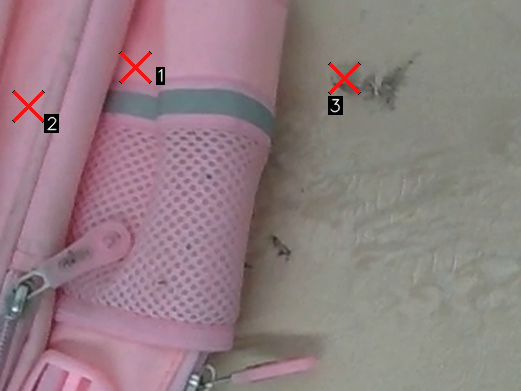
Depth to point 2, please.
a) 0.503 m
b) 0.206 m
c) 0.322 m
b) 0.206 m
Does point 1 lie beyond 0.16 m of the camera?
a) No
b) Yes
b) Yes
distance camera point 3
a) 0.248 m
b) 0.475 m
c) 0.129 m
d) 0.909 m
a) 0.248 m
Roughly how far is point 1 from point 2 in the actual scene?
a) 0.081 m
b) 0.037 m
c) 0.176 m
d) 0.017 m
b) 0.037 m
